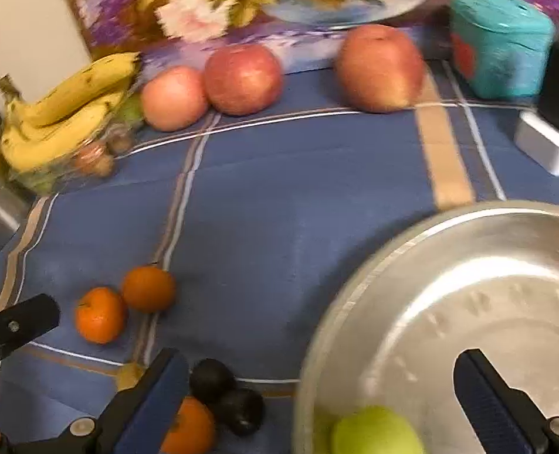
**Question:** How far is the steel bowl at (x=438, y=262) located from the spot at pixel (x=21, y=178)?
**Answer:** 44.1 cm.

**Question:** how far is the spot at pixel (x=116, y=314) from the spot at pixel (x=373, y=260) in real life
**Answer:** 17.6 cm.

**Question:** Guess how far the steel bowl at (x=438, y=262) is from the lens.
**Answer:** 18.5 cm.

